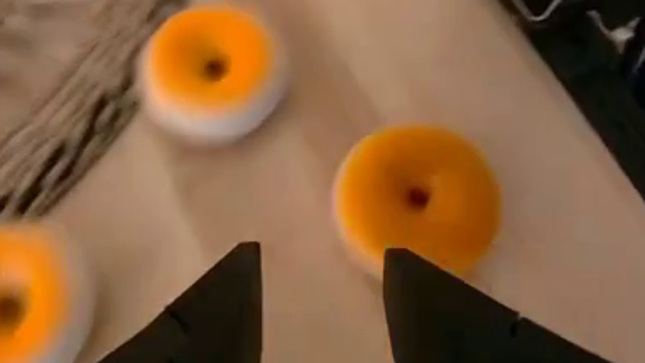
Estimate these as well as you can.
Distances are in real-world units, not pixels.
**Question:** Please compute the straight-line distance between the spot at pixel <505, 105> and the spot at pixel <323, 24>. A rough figure will do.
**Answer:** 8 centimeters

**Question:** Please compute the straight-line distance between the spot at pixel <485, 171> and the spot at pixel <439, 10>. A rough figure will do.
**Answer:** 8 centimeters

**Question:** Please compute the straight-line distance between the spot at pixel <178, 265> and the spot at pixel <75, 353>. A rough figure will do.
**Answer:** 4 centimeters

**Question:** When you look at this picture and think about how far things are from the camera, which would you say is nearer, the spot at pixel <485, 171> or the spot at pixel <505, 105>?
**Answer:** the spot at pixel <485, 171>

**Question:** is the spot at pixel <323, 24> more distant from the lens than the spot at pixel <75, 353>
(yes/no)
**Answer:** yes

**Question:** what depth is the spot at pixel <439, 10> at
A rough figure will do.
**Answer:** 23 centimeters

**Question:** how far away is the spot at pixel <178, 265> from the camera in this shot
A rough figure will do.
**Answer:** 18 centimeters

**Question:** please estimate depth for the spot at pixel <183, 127>
A rough figure will do.
**Answer:** 19 centimeters

